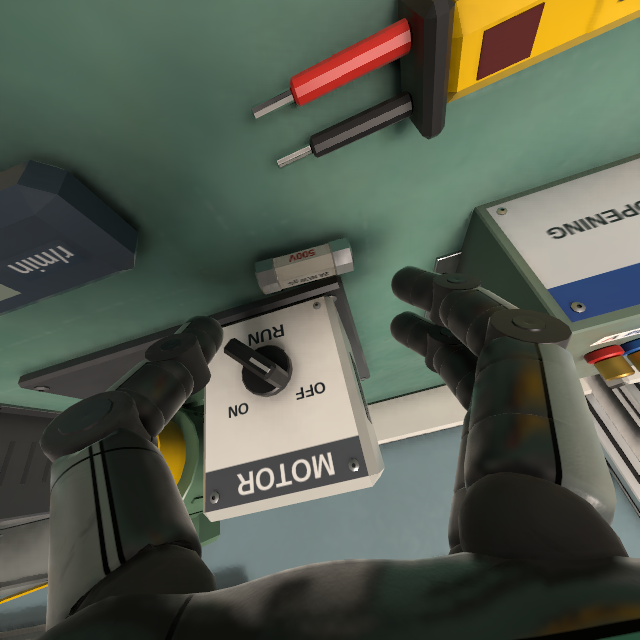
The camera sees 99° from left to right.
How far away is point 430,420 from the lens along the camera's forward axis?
0.592 m

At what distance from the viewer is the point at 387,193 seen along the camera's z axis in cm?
14.6

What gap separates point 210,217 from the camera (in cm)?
13.7

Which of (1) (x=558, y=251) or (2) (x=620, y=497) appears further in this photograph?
(2) (x=620, y=497)

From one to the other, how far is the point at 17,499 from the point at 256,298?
12.89 inches

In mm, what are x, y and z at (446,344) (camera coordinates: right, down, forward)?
(49, 10, 106)

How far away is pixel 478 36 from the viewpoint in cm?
7.9

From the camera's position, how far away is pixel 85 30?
0.078 meters

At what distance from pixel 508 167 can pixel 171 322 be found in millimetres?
240

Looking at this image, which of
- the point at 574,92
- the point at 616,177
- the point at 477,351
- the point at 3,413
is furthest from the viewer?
the point at 3,413

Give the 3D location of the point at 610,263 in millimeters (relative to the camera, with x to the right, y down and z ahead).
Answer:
(141, -27, 132)

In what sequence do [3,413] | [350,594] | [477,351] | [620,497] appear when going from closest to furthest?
[350,594] → [477,351] → [3,413] → [620,497]

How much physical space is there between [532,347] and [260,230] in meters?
0.132

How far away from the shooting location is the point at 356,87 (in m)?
0.102

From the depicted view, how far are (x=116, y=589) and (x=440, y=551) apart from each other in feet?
2.233

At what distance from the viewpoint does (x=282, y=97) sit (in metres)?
0.089

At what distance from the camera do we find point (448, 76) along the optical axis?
8.5 centimetres

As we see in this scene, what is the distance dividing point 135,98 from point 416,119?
0.098 metres

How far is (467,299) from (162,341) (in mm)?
111

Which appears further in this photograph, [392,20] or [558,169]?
[558,169]

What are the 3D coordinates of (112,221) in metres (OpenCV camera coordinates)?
(-0.088, -0.042, 0.115)

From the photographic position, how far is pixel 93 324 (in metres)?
0.192

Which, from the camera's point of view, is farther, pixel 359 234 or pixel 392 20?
pixel 359 234
